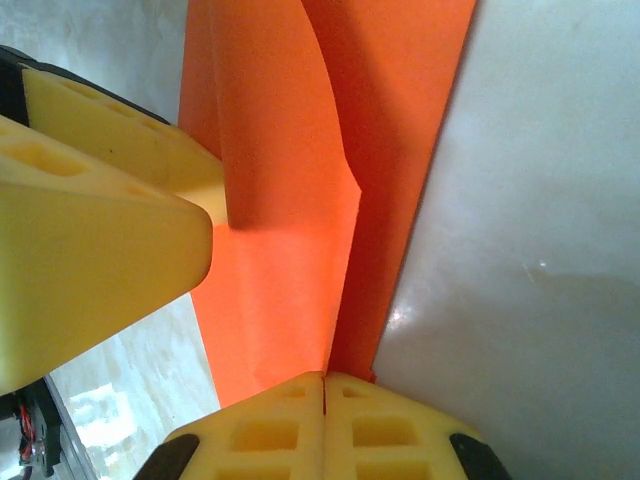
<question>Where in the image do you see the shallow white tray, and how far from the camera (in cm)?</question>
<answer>I can't tell, because I don't see any shallow white tray.</answer>
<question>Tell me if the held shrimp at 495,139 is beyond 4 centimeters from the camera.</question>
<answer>I can't see the held shrimp here.</answer>
<question>At what distance from the camera does the spot at pixel 463,389 appear, in cm?</question>
<answer>7.2 centimeters or so.</answer>
<question>7 centimeters — is the sheet at 290,280 closer than that to the camera?</question>
<answer>no</answer>
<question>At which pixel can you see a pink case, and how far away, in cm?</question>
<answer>I can't see the pink case here.</answer>
